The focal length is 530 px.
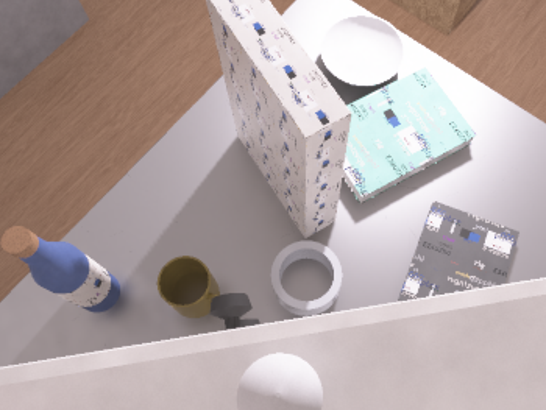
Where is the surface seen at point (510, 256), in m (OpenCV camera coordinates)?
(0.352, 0.075, 0.749)

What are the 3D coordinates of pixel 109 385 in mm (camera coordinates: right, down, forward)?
(-86, 97, 284)

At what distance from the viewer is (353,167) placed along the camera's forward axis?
2.642 feet

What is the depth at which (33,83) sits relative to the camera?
188.4 centimetres

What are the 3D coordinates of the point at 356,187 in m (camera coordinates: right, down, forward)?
(0.127, -0.025, 0.792)

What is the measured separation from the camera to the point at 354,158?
31.94 inches

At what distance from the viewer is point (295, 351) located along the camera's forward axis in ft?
0.936

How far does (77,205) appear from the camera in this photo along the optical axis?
170.3 centimetres

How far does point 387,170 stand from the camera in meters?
0.800

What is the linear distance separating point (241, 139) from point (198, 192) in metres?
0.109

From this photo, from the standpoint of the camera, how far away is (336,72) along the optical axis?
0.887 m

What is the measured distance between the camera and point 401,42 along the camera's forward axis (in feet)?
2.903

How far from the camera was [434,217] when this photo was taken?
77.9cm
